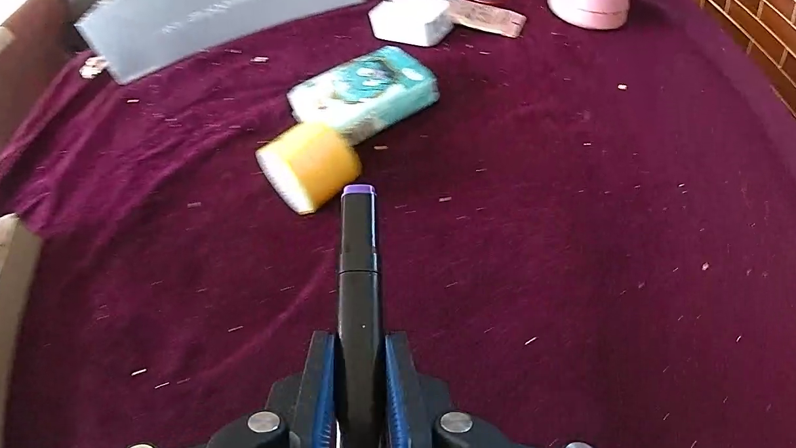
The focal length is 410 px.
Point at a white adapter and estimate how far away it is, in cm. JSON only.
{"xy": [413, 19], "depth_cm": 24.8}
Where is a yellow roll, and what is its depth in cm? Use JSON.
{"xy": [311, 165], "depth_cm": 18.6}
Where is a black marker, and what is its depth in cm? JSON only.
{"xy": [358, 378], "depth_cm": 10.7}
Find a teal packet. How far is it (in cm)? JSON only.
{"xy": [367, 90], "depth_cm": 21.9}
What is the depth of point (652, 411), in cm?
11.6
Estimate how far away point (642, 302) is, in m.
0.14
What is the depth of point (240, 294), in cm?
19.3
